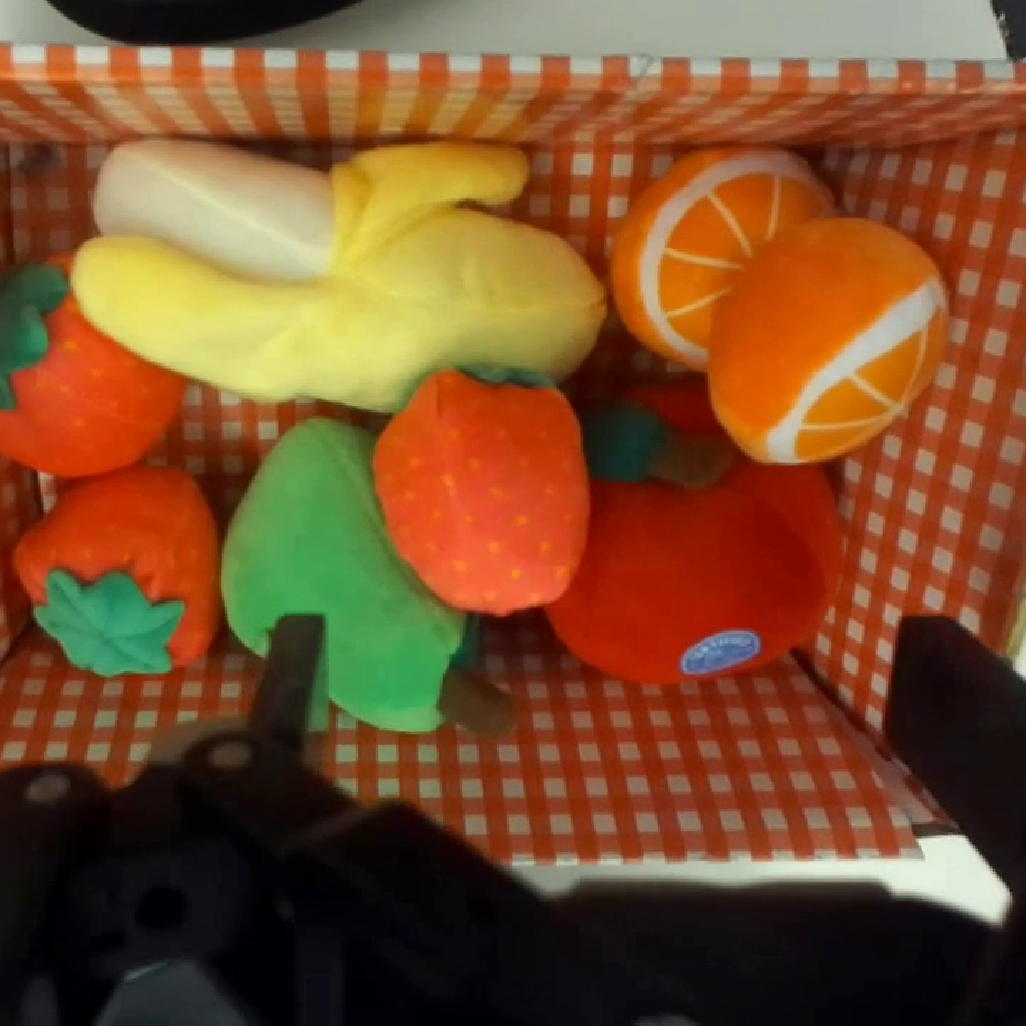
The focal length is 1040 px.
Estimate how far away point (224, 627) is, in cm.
30.1
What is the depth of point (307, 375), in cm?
24.3
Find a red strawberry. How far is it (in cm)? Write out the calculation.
Pixel: (476, 458)
Endpoints: (480, 371), (480, 612)
Apparent size = 612 - 371 = 241 px
Real size: about 5.4 cm
Depth = focal length * real size / apparent size = 1040 * 5.4 / 241 = 23.3 cm
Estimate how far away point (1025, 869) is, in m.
0.091
